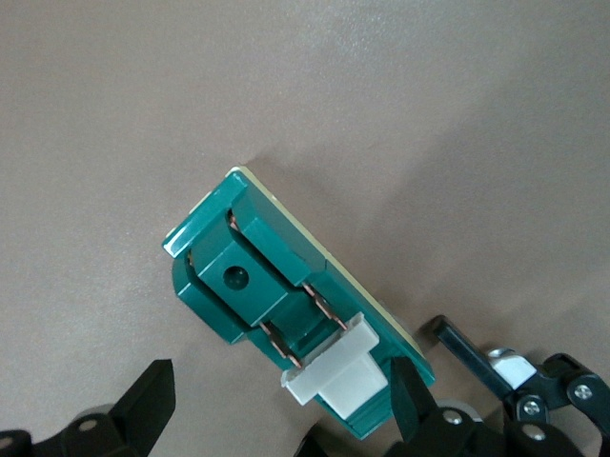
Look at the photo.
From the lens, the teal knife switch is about one hundred twenty-two millimetres away.
